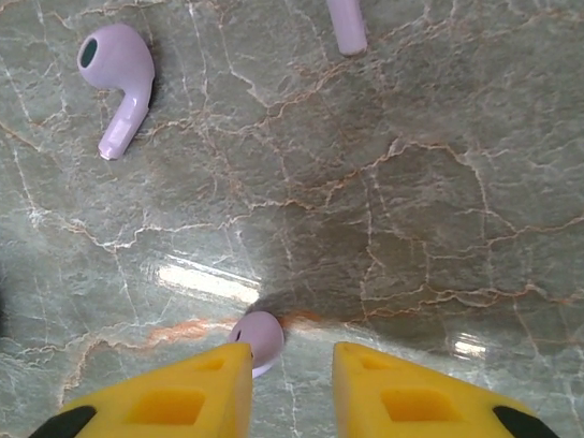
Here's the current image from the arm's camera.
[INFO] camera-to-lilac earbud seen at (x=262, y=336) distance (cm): 10.5
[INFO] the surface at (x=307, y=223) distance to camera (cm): 10.3
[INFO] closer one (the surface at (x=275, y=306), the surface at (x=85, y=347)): surface at (x=275, y=306)
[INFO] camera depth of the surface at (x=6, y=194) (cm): 12.3
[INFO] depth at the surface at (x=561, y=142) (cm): 8.5
